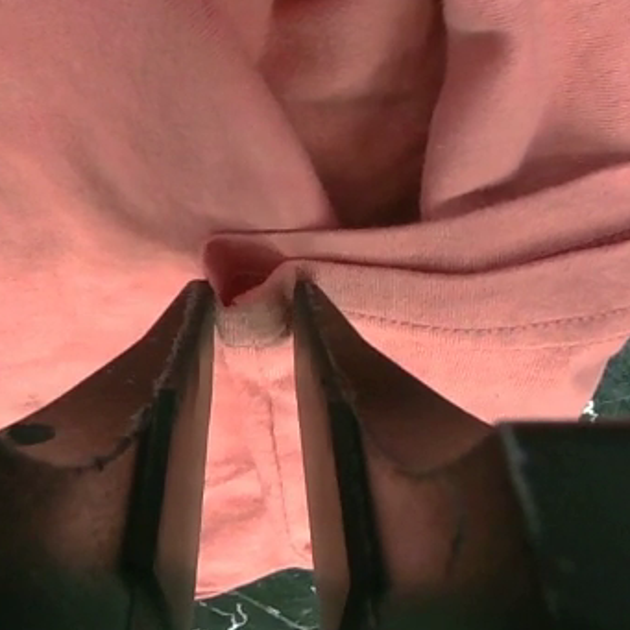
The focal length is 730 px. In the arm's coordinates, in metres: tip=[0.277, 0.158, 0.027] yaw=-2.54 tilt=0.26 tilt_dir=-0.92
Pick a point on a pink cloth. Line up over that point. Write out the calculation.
Pink cloth: at (45, 41)
Going straight down, the gripper lands at: (251, 301)
Offset right in the image ≈ -0.030 m
Offset up in the image ≈ 0.058 m
Image right, in the arm's axes = (cos(yaw), sin(yaw)) = (cos(-2.54), sin(-2.54)) = (-0.824, -0.566)
Image up, in the arm's axes = (-sin(yaw), cos(yaw)) = (0.566, -0.824)
Move = offset right * image right + offset up * image up = -0.030 * (-0.824, -0.566) + 0.058 * (0.566, -0.824) = (0.058, -0.031) m
New position = tip + move = (0.277, 0.158) + (0.058, -0.031) = (0.335, 0.127) m
Distance to move = sqrt(0.058^2 + (-0.031)^2) = 0.066 m
Already lined up (within 0.02 m)? 0.066 >= 0.02, so no
